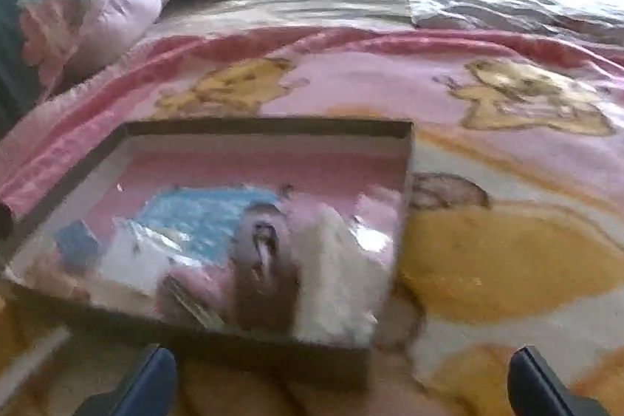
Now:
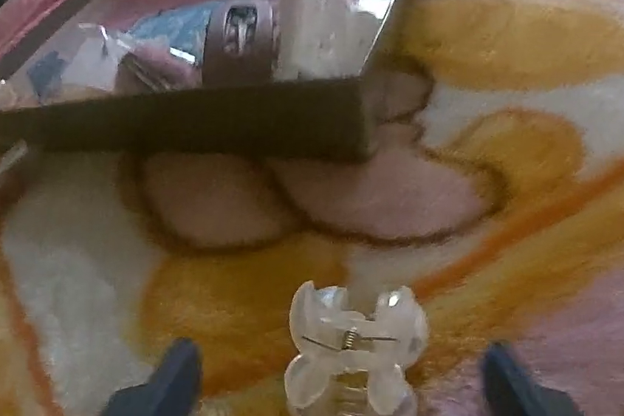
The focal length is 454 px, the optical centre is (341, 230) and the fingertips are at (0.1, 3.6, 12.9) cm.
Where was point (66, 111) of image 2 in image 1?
[110, 315]
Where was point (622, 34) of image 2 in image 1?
[588, 247]
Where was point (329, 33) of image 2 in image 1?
[344, 287]
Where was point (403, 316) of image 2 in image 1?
out of view
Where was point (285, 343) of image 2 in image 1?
out of view
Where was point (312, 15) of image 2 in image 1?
[330, 271]
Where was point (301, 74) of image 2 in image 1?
[322, 336]
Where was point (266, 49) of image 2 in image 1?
[286, 278]
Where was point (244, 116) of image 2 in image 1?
[273, 356]
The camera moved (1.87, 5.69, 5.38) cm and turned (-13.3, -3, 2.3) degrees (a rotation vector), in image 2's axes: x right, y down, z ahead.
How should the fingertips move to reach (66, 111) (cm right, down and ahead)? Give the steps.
Match in image 1: (110, 315)
Lens distortion: too large to triangulate
Estimated depth ≈ 19.1 cm
Right of the camera ≈ -13.7 cm
Down from the camera ≈ -6.0 cm
Offset = (right, down, depth) - fingertips = (-13.7, -6.0, 19.1) - (0.1, 3.6, 12.9) = (-13.8, -9.6, 6.2) cm
Between the fingers? no
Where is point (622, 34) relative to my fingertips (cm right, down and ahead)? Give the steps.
Match in image 1: (588, 247)
Lens distortion: too large to triangulate
Estimated depth ≈ 21.3 cm
Right of the camera ≈ 16.7 cm
Down from the camera ≈ -11.6 cm
Offset = (right, down, depth) - fingertips = (16.7, -11.6, 21.3) - (0.1, 3.6, 12.9) = (16.6, -15.2, 8.4) cm
Between the fingers? no
